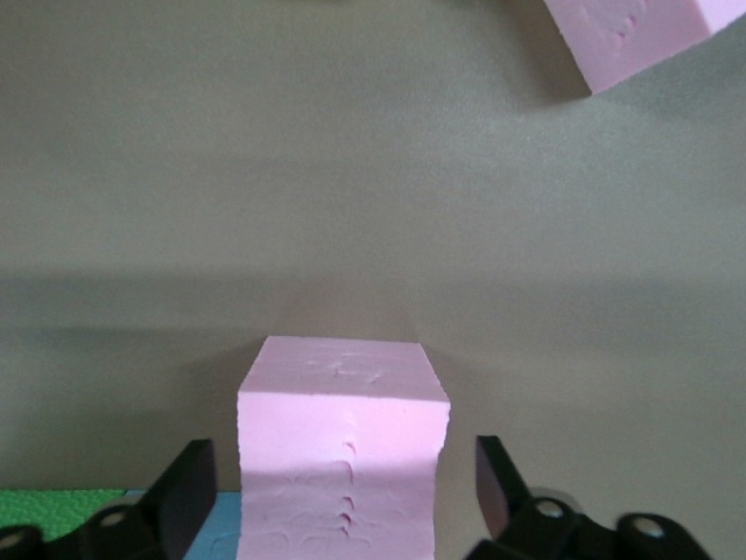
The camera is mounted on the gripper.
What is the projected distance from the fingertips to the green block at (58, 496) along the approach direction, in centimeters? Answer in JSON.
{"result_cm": 2.4}

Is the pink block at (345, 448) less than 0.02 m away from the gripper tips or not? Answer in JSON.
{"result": false}

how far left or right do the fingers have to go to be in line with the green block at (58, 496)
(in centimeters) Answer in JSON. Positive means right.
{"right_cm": -12.4}

